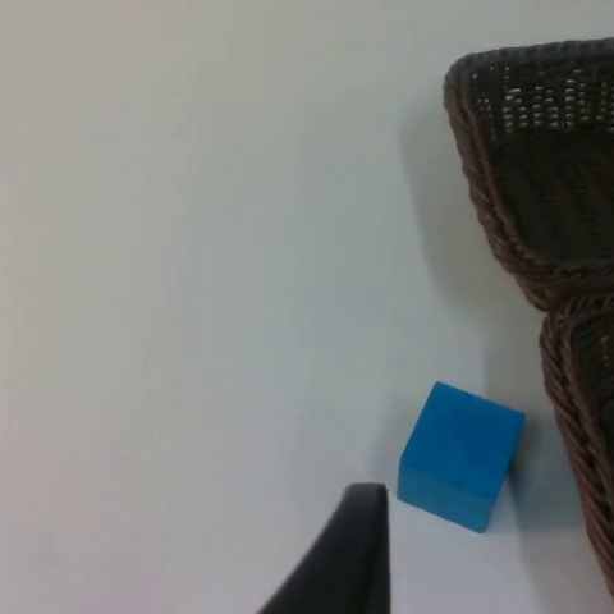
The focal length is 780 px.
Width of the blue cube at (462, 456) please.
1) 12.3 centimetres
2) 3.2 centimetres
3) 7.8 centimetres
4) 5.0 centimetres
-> 4)
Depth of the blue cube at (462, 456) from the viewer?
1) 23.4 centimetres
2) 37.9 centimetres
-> 2)
